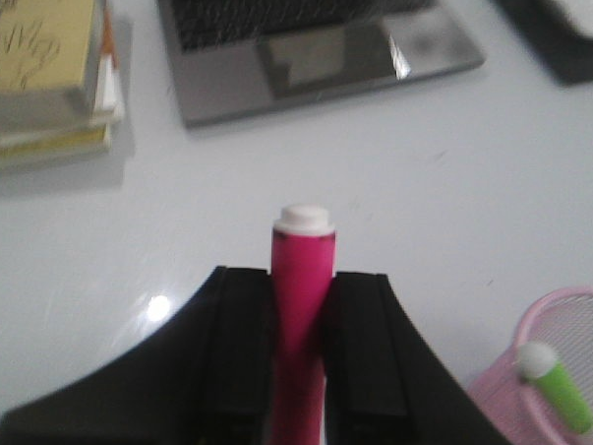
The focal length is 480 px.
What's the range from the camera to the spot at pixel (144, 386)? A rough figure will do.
approx. 7 cm
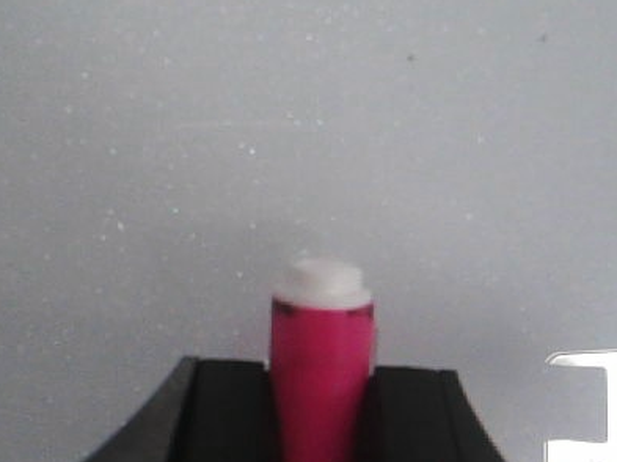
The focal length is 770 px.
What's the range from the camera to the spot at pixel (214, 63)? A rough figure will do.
approx. 12 cm
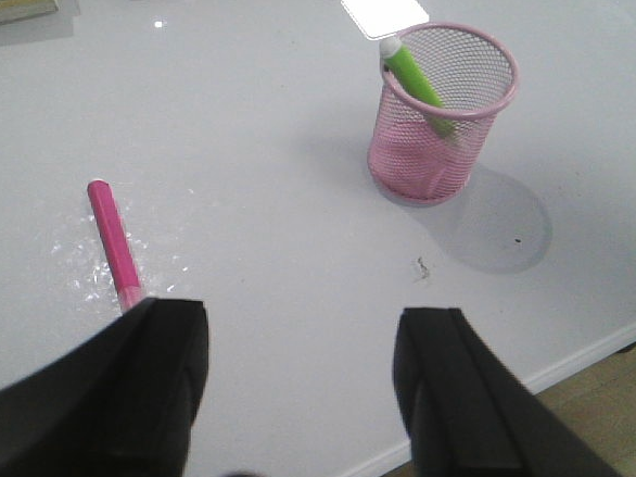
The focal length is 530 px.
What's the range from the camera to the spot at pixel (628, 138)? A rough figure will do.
approx. 45 cm
